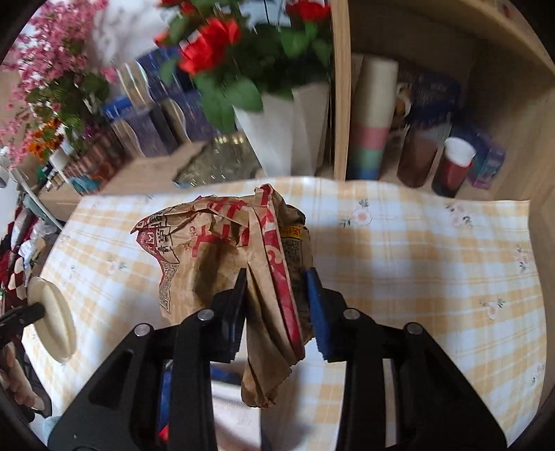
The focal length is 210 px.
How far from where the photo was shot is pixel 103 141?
517 mm

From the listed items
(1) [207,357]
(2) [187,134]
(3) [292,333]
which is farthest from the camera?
(2) [187,134]

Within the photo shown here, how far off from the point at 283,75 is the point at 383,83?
0.14 m

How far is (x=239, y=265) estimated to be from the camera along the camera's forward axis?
0.12 metres

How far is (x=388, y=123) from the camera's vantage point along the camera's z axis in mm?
276

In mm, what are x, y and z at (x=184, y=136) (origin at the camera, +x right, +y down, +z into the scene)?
(-287, -263, 572)

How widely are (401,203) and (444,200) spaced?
0.349 feet

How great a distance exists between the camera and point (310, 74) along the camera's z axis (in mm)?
235

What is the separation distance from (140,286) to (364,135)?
0.42 m

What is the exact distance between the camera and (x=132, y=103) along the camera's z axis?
46.7 centimetres

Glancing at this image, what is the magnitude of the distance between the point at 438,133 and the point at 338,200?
16.51 inches

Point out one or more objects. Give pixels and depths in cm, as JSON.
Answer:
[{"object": "bag", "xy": [235, 243], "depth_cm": 11.9}]

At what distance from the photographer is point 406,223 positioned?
27.8 cm

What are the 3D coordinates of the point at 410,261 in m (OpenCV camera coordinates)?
(0.177, 0.051, 0.243)

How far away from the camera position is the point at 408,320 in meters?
0.20

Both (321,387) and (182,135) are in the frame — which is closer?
(321,387)

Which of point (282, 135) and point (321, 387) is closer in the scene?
point (321, 387)

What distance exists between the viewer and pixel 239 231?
0.12m
